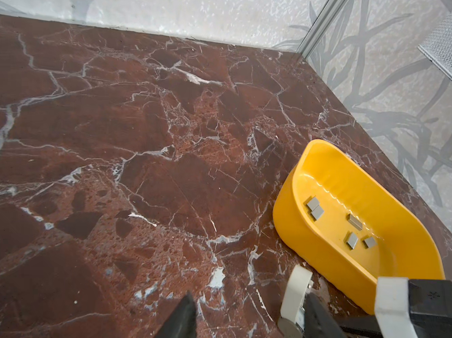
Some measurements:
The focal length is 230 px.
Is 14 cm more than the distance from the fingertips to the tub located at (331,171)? No.
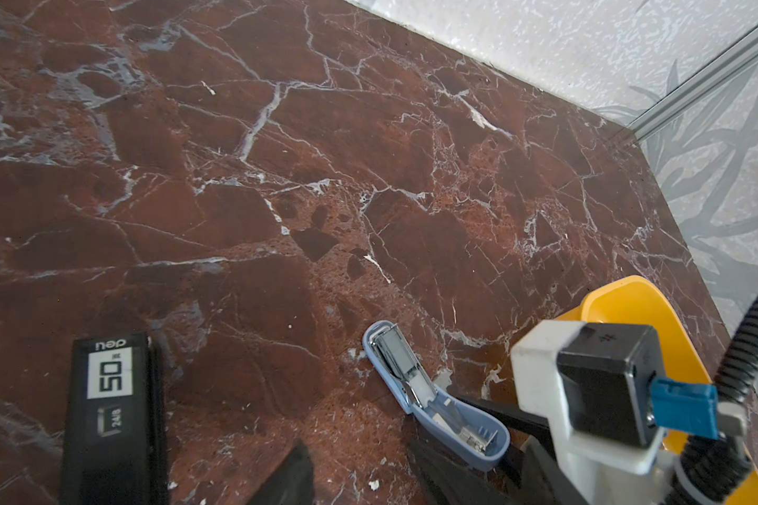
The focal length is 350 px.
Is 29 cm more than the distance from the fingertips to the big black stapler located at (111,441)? Yes.
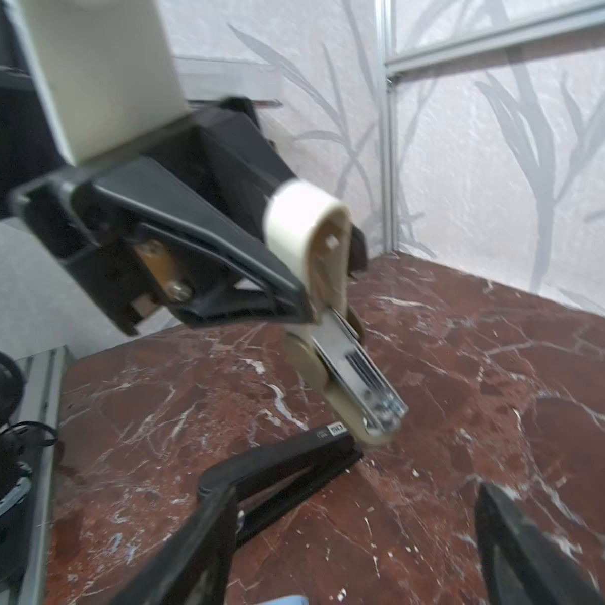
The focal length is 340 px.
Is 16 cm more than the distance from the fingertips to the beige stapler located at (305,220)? Yes.
